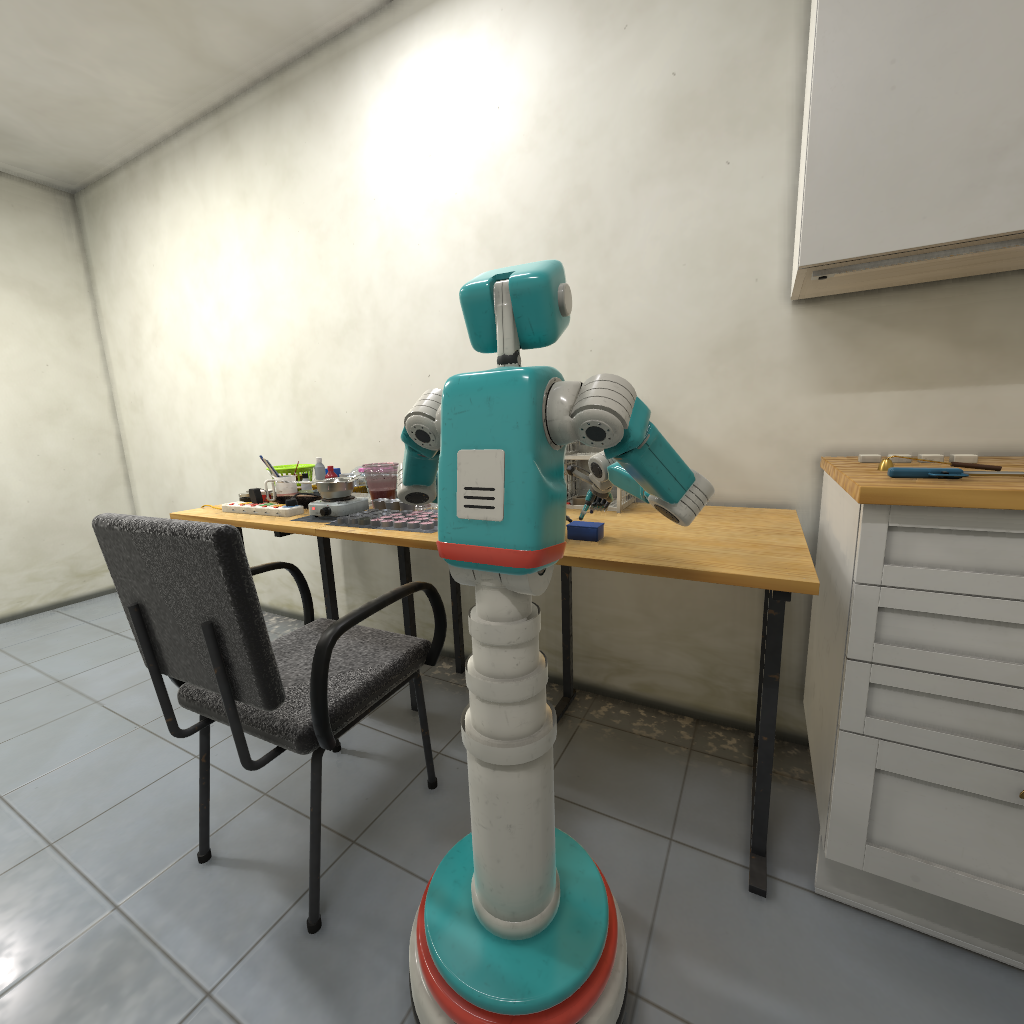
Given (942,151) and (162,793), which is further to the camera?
(162,793)

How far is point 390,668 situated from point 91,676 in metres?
1.834

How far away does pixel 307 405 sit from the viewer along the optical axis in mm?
2211

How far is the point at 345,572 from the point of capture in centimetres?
230.3

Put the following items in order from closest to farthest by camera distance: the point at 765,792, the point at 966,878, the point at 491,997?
the point at 491,997 < the point at 966,878 < the point at 765,792

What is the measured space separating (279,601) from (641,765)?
2.109m

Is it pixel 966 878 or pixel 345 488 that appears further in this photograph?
pixel 345 488

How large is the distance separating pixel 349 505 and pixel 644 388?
1002 millimetres

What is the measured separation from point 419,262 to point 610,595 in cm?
144.7

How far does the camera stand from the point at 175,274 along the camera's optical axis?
8.223ft

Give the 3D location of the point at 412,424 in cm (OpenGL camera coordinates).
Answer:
(-16.6, 14.6, -77.3)

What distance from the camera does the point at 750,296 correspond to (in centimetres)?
129.4

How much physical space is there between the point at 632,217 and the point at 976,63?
2.464 ft

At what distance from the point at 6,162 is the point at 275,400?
2.032 metres

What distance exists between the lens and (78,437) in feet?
9.575

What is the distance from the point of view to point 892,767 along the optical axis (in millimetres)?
836

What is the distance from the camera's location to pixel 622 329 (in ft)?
4.826

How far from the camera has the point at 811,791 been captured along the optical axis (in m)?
1.270

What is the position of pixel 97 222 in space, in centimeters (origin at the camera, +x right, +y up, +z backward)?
(-248.2, 173.4, -277.1)

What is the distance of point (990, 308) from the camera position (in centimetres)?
107.7

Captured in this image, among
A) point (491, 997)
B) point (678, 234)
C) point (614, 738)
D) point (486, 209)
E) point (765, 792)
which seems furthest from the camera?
point (486, 209)

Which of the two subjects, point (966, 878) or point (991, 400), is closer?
point (966, 878)

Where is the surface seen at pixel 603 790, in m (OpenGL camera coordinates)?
(0.257, -0.783, -1.301)
